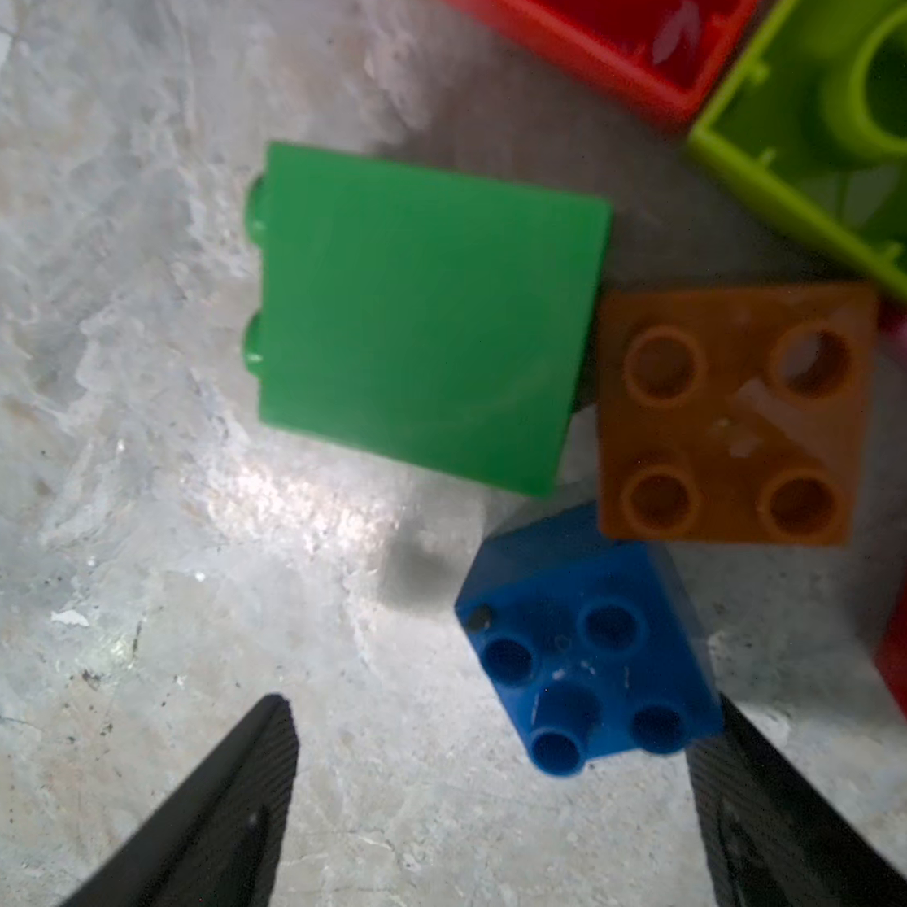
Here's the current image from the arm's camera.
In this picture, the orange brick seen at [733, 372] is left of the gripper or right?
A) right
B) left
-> A) right
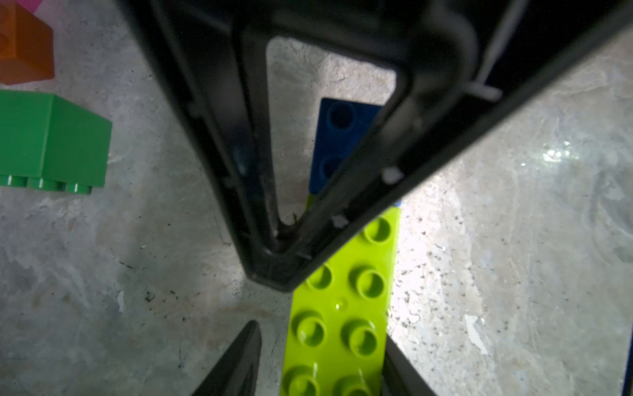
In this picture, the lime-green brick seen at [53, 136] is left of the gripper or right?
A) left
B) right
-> A) left
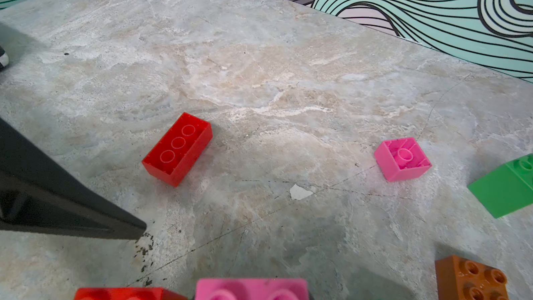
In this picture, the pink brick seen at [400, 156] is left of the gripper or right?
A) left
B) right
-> B) right
